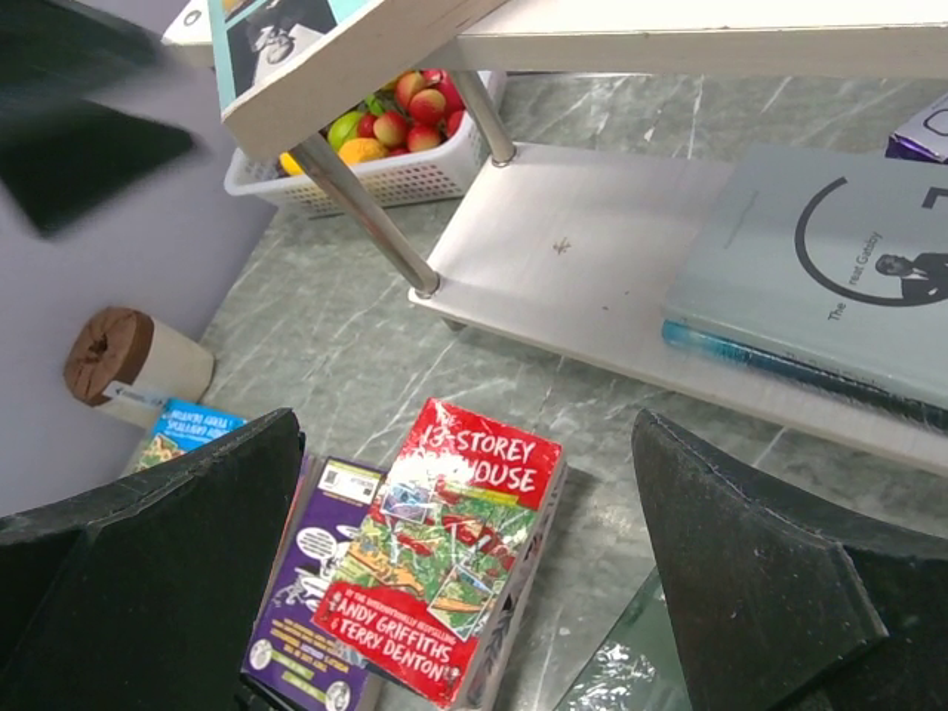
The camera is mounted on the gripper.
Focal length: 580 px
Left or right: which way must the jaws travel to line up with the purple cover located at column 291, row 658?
Relative to my fingers, the purple cover located at column 291, row 658 is on my left.
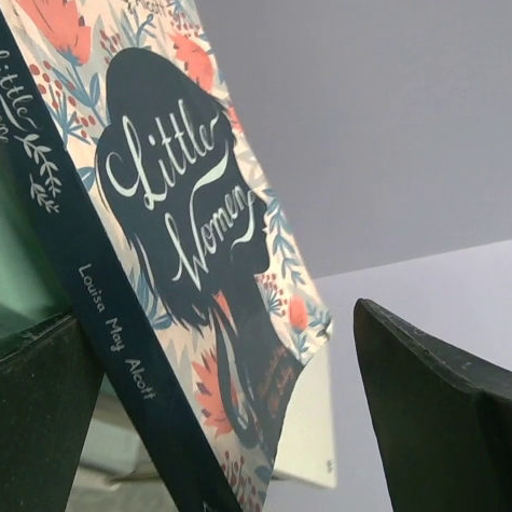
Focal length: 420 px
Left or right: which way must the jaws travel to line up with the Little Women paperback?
Relative to my fingers, the Little Women paperback is on my left.
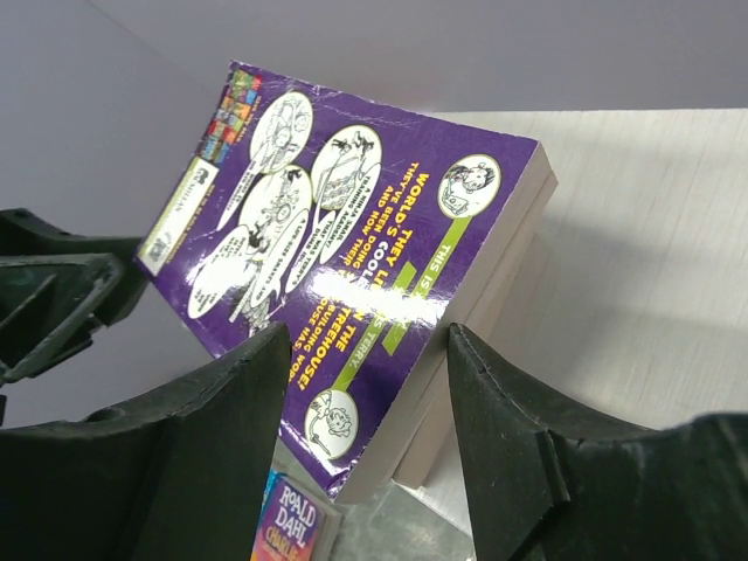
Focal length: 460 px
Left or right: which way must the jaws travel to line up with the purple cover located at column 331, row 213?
Relative to my fingers, the purple cover located at column 331, row 213 is on my left.
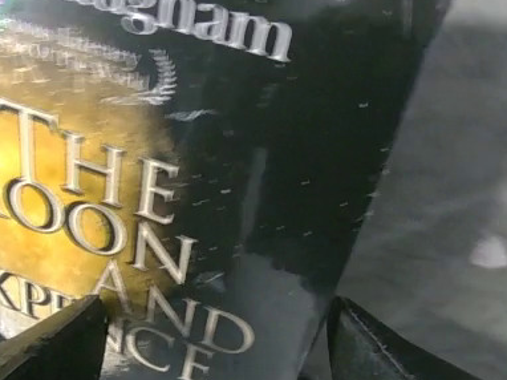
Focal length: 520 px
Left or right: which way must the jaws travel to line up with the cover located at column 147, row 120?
Relative to my fingers, the cover located at column 147, row 120 is on my left.
